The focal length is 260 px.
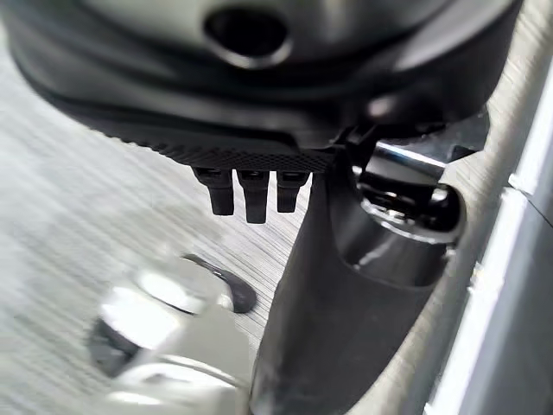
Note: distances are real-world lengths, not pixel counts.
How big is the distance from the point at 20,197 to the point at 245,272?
431 mm

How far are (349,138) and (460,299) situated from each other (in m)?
0.727

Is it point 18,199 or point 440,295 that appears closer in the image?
point 18,199

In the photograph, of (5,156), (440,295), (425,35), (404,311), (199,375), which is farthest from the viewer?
(440,295)

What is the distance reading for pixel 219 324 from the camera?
0.232 metres

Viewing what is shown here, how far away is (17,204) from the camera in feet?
1.518

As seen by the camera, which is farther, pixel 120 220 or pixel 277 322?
pixel 120 220

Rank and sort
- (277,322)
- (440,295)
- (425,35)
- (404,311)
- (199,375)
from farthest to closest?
(440,295) > (199,375) > (277,322) > (404,311) > (425,35)

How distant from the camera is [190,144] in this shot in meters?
0.070

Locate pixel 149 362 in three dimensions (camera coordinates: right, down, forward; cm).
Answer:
(-9.9, 10.3, 18.5)

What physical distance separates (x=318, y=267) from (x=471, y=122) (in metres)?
0.054

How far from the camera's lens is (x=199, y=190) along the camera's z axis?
0.555 m

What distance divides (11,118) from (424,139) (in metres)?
0.686

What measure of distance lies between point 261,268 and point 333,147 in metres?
0.534

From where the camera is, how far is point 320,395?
94 mm

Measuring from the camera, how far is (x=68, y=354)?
47.5 cm

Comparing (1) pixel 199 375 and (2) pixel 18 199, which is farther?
(2) pixel 18 199

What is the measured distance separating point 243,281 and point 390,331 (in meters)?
0.516

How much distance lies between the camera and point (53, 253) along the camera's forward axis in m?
0.475

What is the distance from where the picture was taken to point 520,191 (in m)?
0.659

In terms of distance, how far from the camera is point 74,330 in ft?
1.574

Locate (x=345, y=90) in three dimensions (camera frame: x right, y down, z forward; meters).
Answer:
(0.011, -0.025, 0.051)

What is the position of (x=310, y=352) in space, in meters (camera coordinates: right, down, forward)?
(0.007, 0.045, 0.086)
